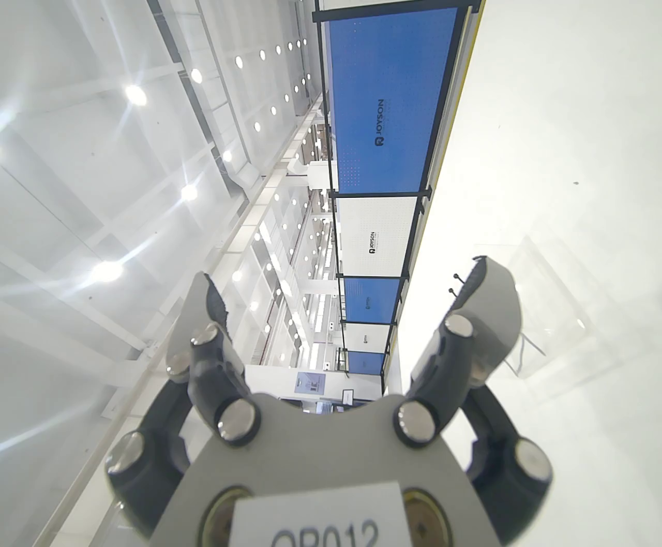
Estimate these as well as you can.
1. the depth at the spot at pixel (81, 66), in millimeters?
2373 mm.
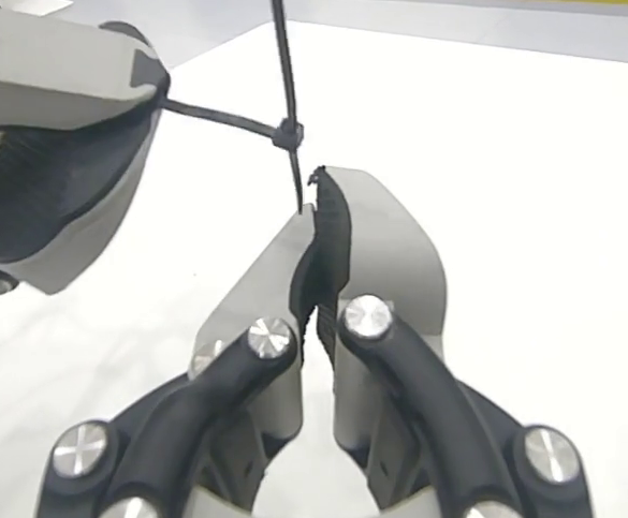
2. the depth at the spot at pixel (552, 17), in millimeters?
1826 mm.
